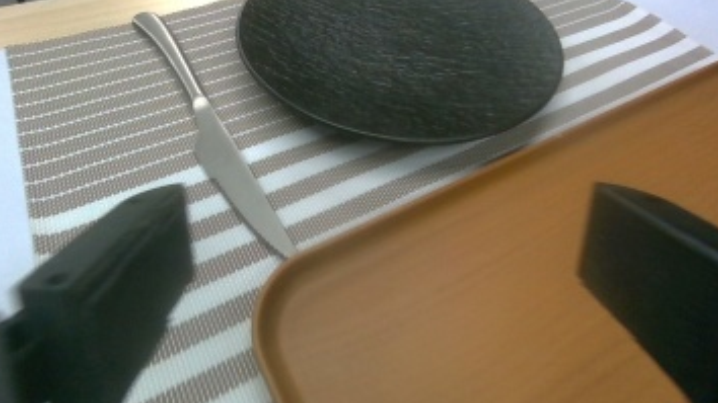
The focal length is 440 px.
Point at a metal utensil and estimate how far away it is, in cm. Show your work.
Location: (216, 150)
Endpoints: (194, 146), (224, 128)
Size in pixels = sqrt((224 - 194)^2 + (146 - 128)^2) = 35 px
Real size ≈ 1.9 cm
Distance from the camera = focal length * real size / size in pixels = 440 * 1.9 / 35 = 23.9 cm
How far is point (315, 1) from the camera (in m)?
0.32
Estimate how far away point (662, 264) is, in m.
0.07
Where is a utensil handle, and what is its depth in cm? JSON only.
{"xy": [151, 25], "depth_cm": 30.1}
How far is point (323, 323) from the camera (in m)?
0.18
